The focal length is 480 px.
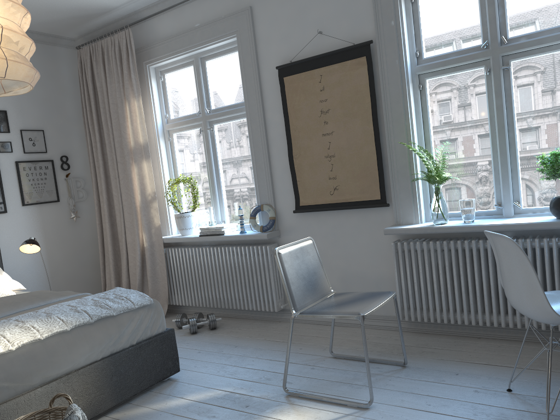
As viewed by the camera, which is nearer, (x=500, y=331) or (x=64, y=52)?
(x=500, y=331)

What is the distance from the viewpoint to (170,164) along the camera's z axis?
4.64 meters

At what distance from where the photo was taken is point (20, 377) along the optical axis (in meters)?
2.22

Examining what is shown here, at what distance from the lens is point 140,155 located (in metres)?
4.43

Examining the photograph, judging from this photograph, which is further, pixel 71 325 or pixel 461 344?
pixel 461 344

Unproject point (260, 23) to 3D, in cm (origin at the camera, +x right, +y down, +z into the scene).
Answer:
(-16, -153, 379)

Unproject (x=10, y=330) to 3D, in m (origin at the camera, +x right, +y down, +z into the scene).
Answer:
(-1.31, 0.54, 2.35)

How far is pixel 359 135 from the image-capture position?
3.42 m

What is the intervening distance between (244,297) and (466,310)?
1.79m

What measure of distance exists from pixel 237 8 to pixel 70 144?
7.45 feet

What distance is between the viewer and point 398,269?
3.32 meters

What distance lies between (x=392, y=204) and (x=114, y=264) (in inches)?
109

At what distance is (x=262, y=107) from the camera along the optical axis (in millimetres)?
3866

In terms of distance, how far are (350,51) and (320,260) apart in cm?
149

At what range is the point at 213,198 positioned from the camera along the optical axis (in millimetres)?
4400

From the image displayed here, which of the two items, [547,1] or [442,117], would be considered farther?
[442,117]

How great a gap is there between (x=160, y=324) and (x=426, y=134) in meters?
2.14

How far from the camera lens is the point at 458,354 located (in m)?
2.90

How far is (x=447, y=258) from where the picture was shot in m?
3.09

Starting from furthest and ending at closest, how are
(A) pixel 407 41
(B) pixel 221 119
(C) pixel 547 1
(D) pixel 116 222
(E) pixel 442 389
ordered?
(D) pixel 116 222 → (B) pixel 221 119 → (A) pixel 407 41 → (C) pixel 547 1 → (E) pixel 442 389

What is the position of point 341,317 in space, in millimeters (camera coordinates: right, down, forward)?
(308, 494, 2429)

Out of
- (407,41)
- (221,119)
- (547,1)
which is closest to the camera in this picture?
(547,1)

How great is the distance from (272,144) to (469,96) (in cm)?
150
